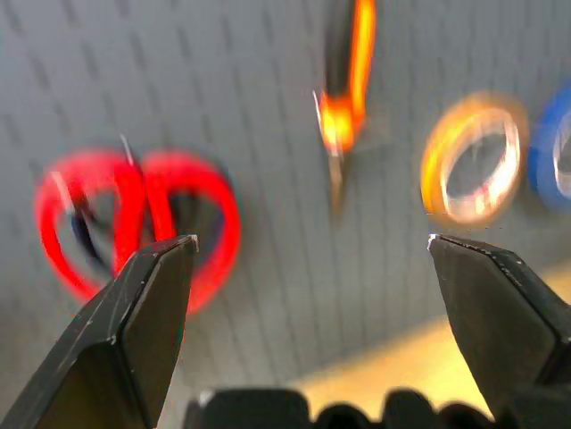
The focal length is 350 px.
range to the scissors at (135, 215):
18.1 cm
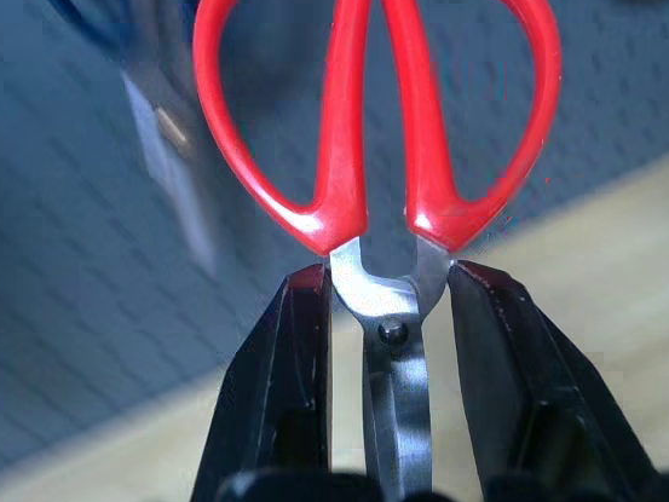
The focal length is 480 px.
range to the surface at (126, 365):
30.0 cm
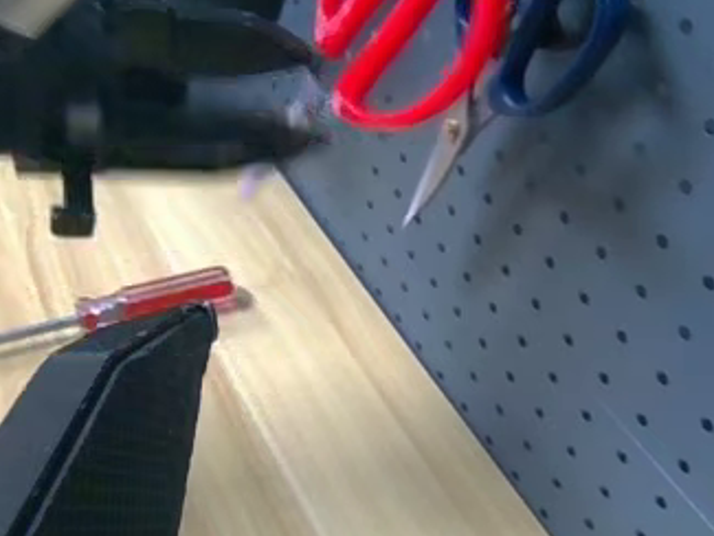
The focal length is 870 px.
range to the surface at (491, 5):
26.5 cm
